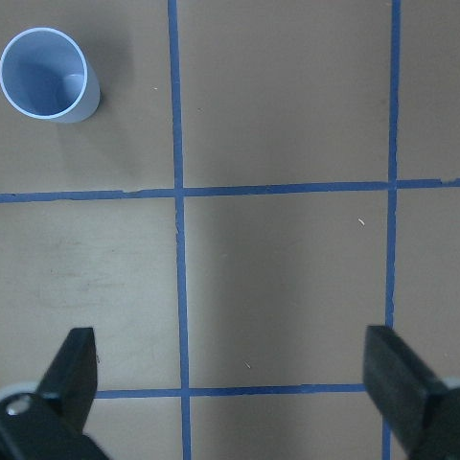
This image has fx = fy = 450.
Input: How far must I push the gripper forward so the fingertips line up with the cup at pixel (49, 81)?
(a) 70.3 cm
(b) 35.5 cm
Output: (b) 35.5 cm
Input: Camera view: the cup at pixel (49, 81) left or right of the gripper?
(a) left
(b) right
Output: (a) left
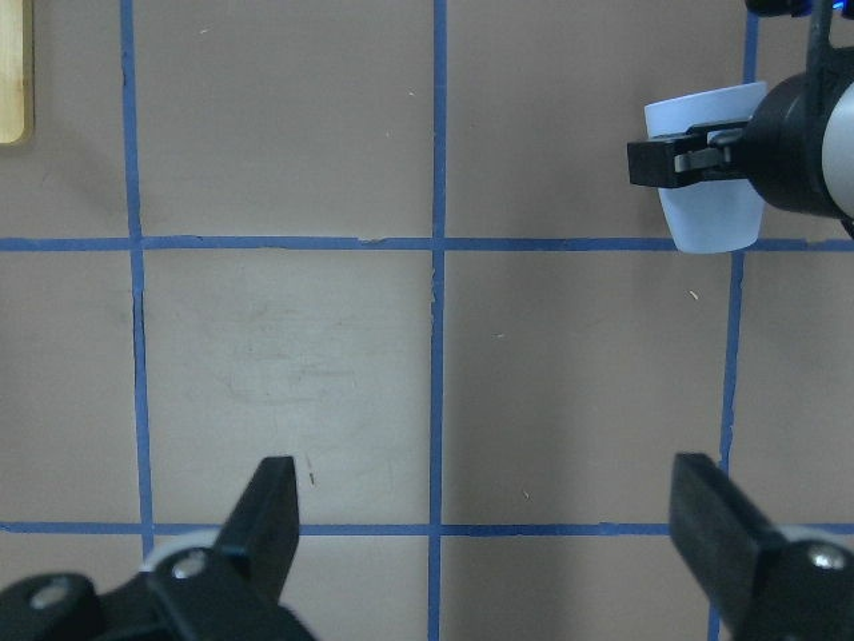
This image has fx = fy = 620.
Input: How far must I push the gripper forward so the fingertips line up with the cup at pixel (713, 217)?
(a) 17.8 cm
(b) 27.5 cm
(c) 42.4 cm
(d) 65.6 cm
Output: (b) 27.5 cm
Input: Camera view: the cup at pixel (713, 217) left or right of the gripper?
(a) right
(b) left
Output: (a) right
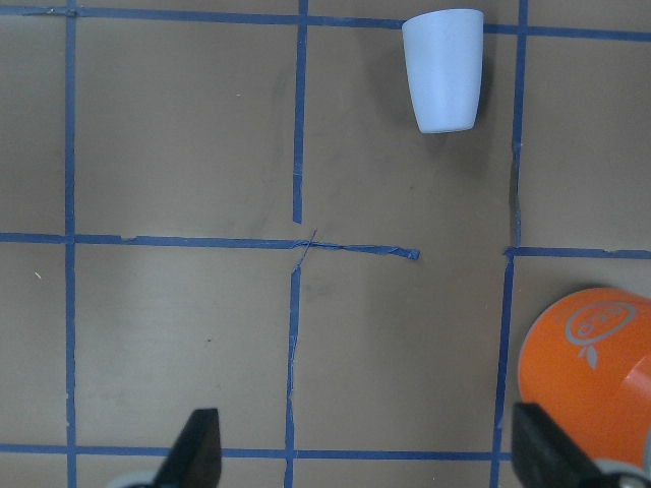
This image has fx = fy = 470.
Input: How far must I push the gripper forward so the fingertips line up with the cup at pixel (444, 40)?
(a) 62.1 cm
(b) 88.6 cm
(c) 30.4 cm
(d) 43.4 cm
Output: (c) 30.4 cm
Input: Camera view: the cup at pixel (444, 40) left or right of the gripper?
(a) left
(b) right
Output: (b) right
